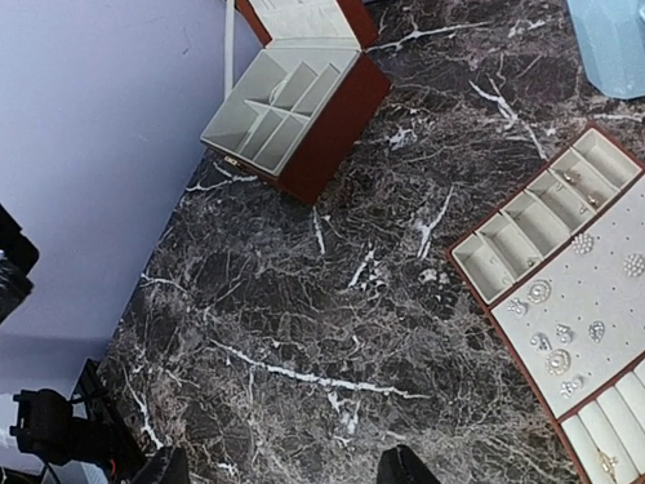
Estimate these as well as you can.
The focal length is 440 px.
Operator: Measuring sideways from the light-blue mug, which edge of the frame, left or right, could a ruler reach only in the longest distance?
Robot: Left.
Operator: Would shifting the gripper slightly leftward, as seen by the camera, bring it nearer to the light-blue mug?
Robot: No.
